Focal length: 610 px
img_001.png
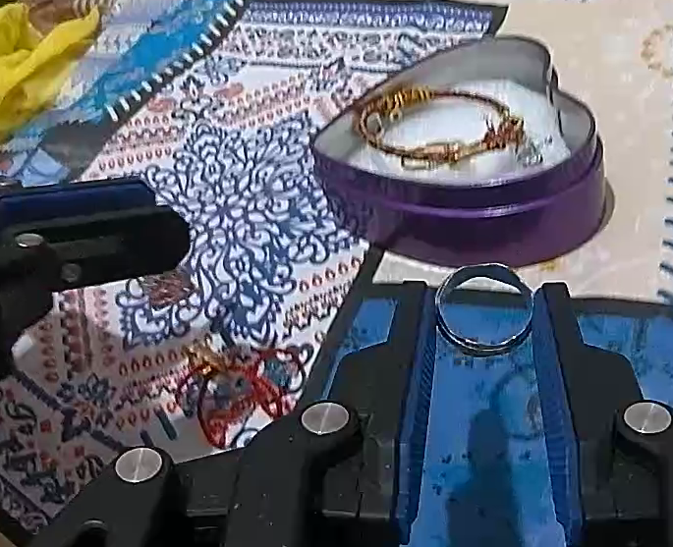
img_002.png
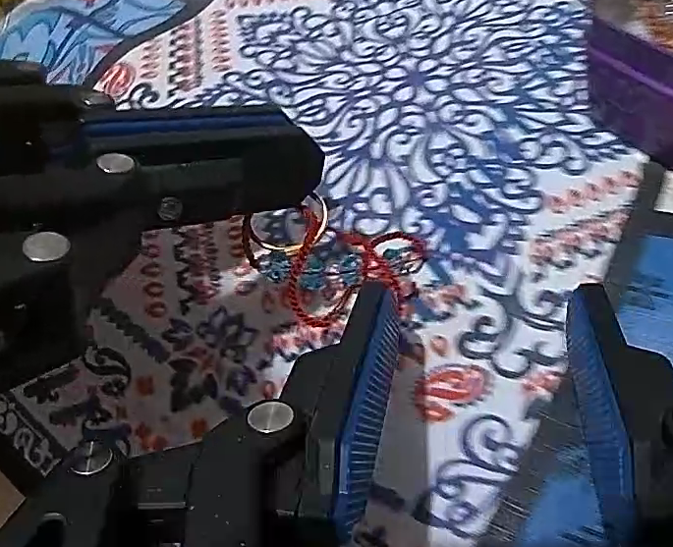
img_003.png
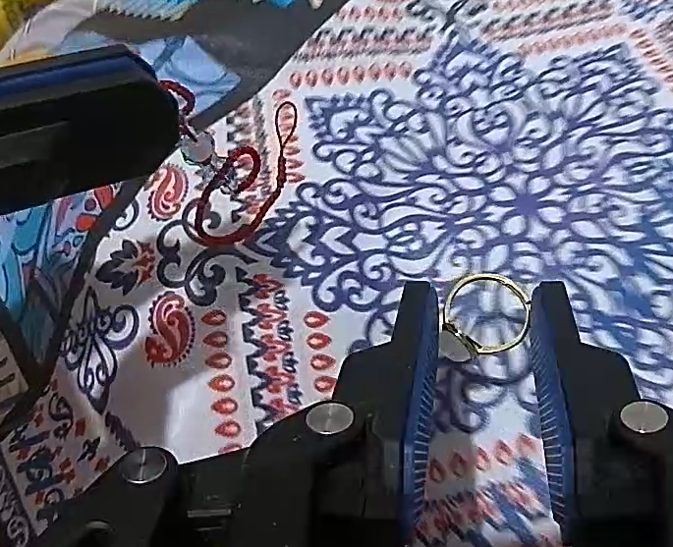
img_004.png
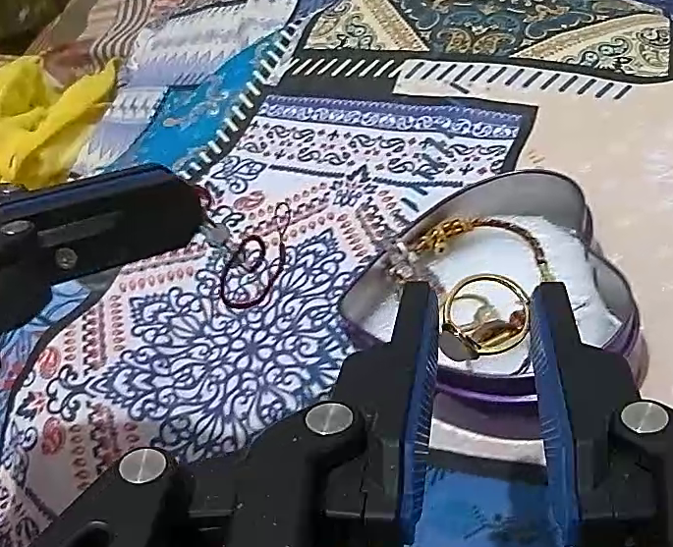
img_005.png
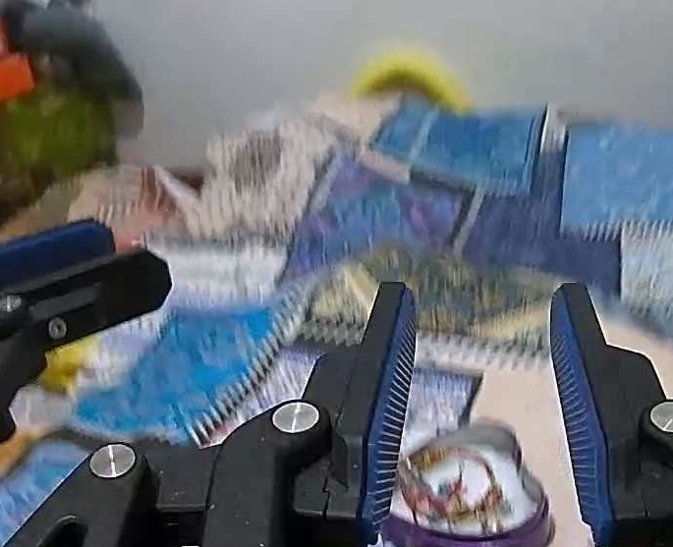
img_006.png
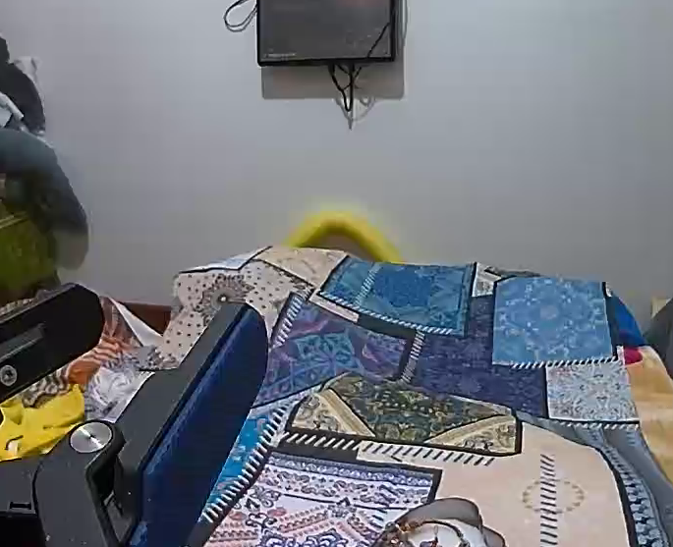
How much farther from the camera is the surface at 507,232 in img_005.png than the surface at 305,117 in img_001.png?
0.492 m
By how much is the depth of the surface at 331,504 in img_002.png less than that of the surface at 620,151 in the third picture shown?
0.079 m
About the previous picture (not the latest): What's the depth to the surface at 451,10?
roughly 1.451 m
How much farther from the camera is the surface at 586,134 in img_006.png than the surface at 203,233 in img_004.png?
1.251 m
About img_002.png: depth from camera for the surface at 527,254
roughly 0.141 m
